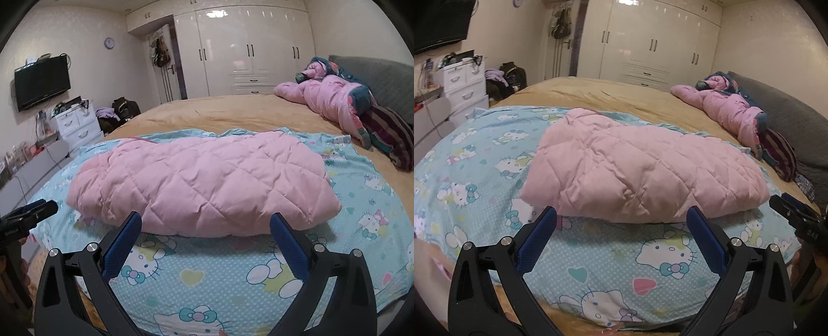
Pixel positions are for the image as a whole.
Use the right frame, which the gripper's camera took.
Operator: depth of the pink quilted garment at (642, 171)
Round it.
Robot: The camera is 23 cm from the pink quilted garment at (642, 171).
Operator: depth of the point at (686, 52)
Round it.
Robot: The camera is 207 cm from the point at (686, 52).
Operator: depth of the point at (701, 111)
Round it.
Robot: The camera is 132 cm from the point at (701, 111).
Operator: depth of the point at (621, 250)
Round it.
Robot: The camera is 22 cm from the point at (621, 250).
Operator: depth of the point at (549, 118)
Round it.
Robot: The camera is 54 cm from the point at (549, 118).
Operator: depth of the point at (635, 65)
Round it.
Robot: The camera is 227 cm from the point at (635, 65).
